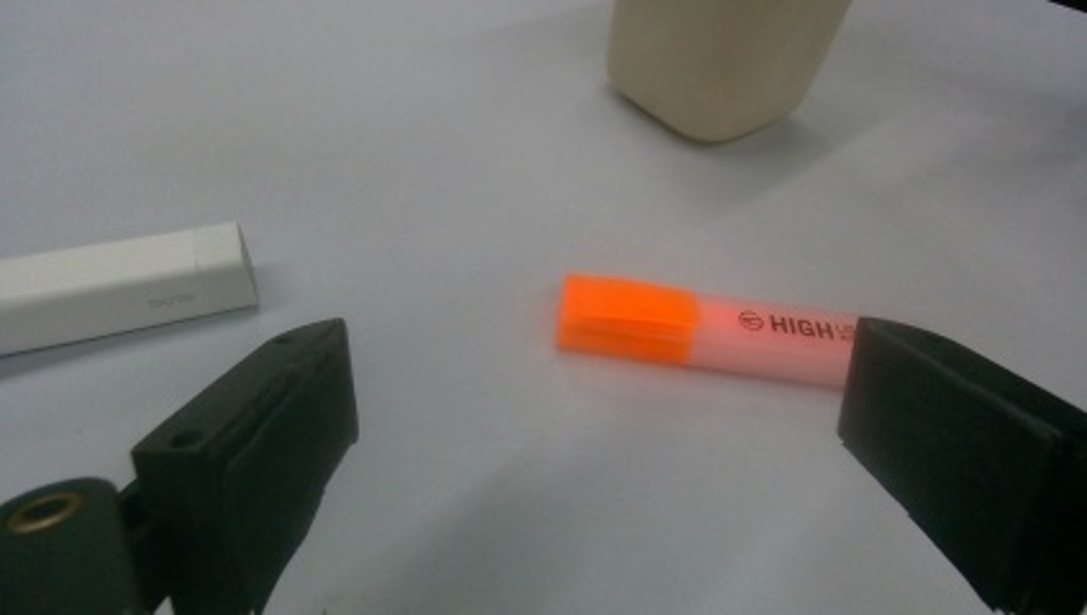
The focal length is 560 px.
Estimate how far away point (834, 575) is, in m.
0.135
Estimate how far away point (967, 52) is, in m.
0.370
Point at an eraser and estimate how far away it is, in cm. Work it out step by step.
Pixel: (80, 293)
Opposite edges: (115, 244), (130, 330)
Span in pixels = √((130 − 115)² + (330 − 244)²) = 87 px
Actual span ≈ 2.4 cm
Depth = focal length × actual span / span in pixels = 560 × 2.4 / 87 = 15.4 cm
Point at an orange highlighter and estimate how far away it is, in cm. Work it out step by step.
Pixel: (631, 319)
Opposite edges: (701, 366), (711, 295)
Span in pixels = √((711 − 701)² + (366 − 295)²) = 72 px
Actual span ≈ 2.3 cm
Depth = focal length × actual span / span in pixels = 560 × 2.3 / 72 = 17.9 cm
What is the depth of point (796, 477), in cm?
15.1
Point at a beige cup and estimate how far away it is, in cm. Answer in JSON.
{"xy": [713, 60], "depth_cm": 22.1}
